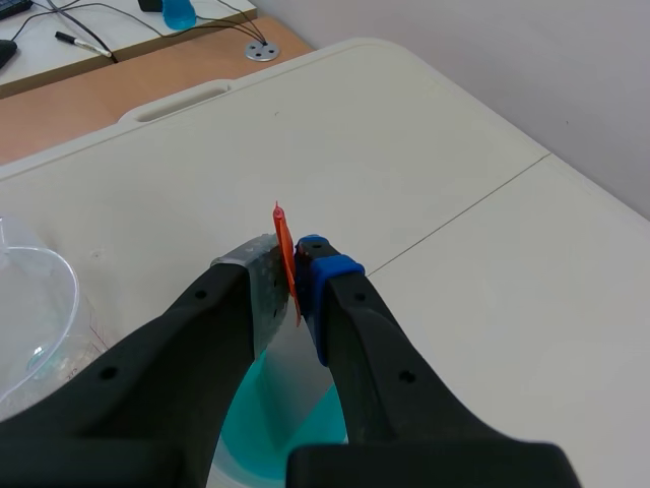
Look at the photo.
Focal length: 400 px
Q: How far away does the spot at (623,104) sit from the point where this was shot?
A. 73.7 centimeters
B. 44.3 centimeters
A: B. 44.3 centimeters
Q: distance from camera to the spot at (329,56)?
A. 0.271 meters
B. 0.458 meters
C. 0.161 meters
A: B. 0.458 meters
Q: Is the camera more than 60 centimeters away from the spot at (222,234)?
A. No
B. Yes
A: A. No
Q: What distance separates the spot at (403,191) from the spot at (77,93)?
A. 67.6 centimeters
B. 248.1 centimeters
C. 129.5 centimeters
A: A. 67.6 centimeters
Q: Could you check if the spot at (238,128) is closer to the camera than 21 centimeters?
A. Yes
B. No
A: B. No
